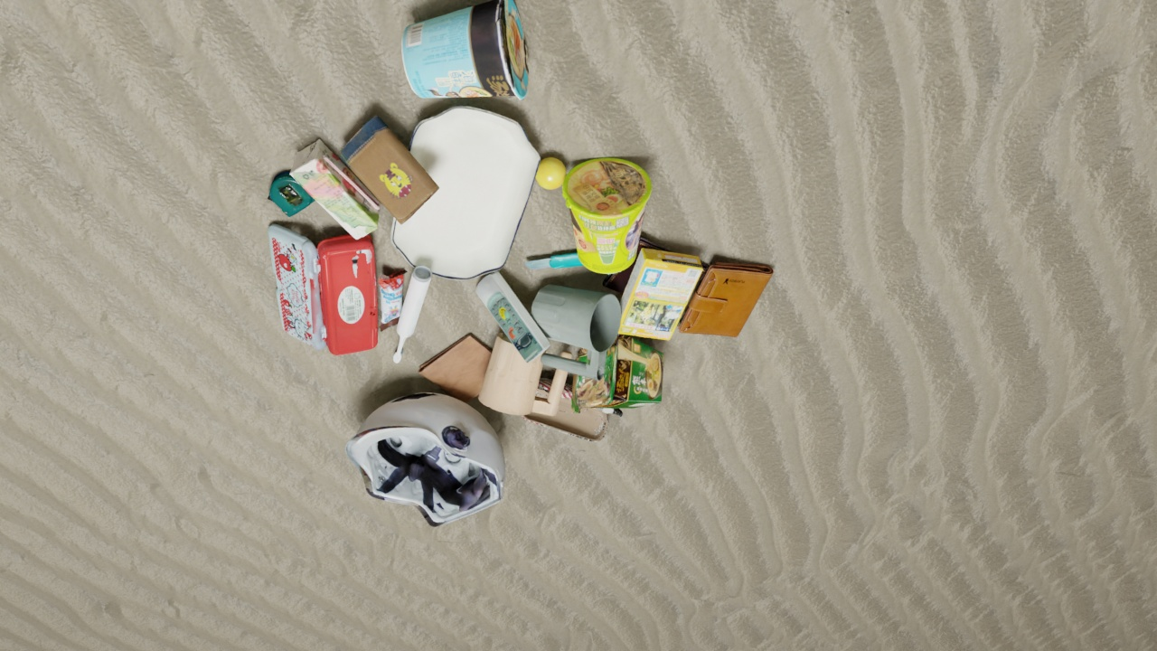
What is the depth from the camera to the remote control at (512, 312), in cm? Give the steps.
Edge pixels: (482, 276), (539, 356)
Physical size parallel to the image plane ≈ 14.0 cm
Size in the image = √((539 - 482)² + (356 - 276)²) = 98 px
Focal length ≈ 830 px
Distance from the camera = focal length × physical size / size in the image = 830 × 14.0 / 98 = 118.6 cm
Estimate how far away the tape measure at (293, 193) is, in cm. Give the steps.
Edge pixels: (275, 175), (303, 210)
Physical size parallel to the image plane ≈ 5.7 cm
Size in the image = √((303 - 275)² + (210 - 175)²) = 45 px
Distance from the camera = focal length × physical size / size in the image = 830 × 5.7 / 45 = 105.1 cm
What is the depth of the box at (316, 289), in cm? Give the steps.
Edge pixels: (336, 236), (336, 355)
Physical size parallel to the image plane ≈ 16.7 cm
Size in the image = 355 - 236 = 119 px
Distance from the camera = focal length × physical size / size in the image = 830 × 16.7 / 119 = 116.5 cm
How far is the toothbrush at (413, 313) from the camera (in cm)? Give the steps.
Edge pixels: (424, 266), (394, 363)
Physical size parallel to the image plane ≈ 14.7 cm
Size in the image = √((424 - 394)² + (363 - 266)²) = 102 px
Distance from the camera = focal length × physical size / size in the image = 830 × 14.7 / 102 = 119.6 cm
